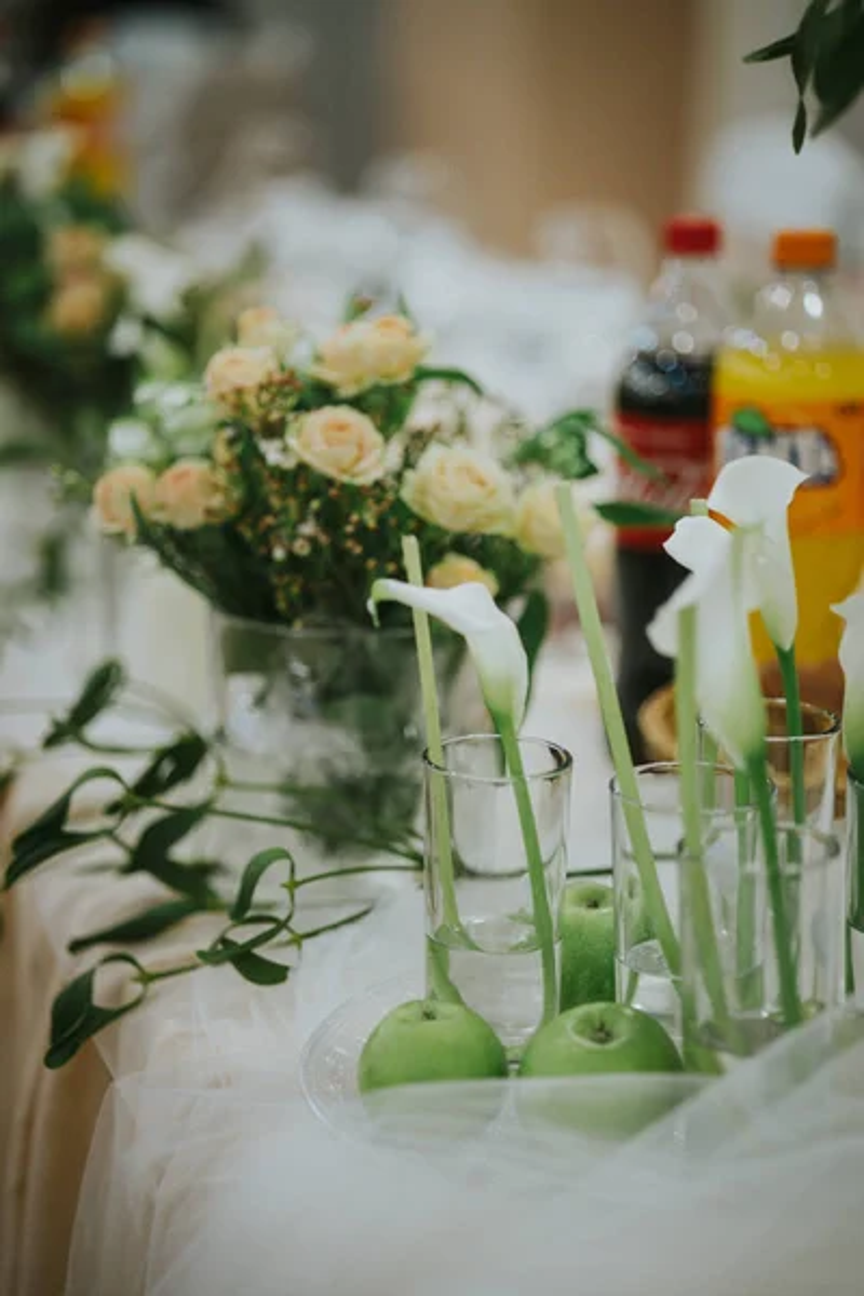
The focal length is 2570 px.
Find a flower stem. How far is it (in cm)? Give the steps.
Location: (616, 731)
Edge pixels: (560, 489), (672, 977)
Apparent span = sqrt((672 - 560)^2 + (977 - 489)^2) = 501 px
Real span: about 21.6 cm
Distance = focal length * real span / apparent span = 2570 * 21.6 / 501 = 110.8 cm
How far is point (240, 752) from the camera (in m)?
1.489
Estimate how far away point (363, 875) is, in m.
1.424
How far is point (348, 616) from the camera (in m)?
1.455
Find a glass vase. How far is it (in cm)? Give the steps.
Location: (495, 882)
Edge pixels: (491, 735), (513, 1055)
Apparent span = sqrt((513 - 491)^2 + (1055 - 735)^2) = 321 px
Real span: about 14.5 cm
Distance = focal length * real span / apparent span = 2570 * 14.5 / 321 = 116.1 cm
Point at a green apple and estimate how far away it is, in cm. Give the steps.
Location: (599, 1044)
Edge pixels: (525, 1050), (670, 1040)
Apparent span = sqrt((670 - 525)^2 + (1050 - 1040)^2) = 145 px
Real span: about 6.1 cm
Distance = focal length * real span / apparent span = 2570 * 6.1 / 145 = 108.1 cm
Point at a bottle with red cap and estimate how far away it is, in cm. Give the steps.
Location: (664, 441)
Edge pixels: (633, 757), (694, 217)
Apparent span = sqrt((694 - 633)^2 + (757 - 217)^2) = 543 px
Real span: about 36.4 cm
Distance = focal length * real span / apparent span = 2570 * 36.4 / 543 = 172.3 cm
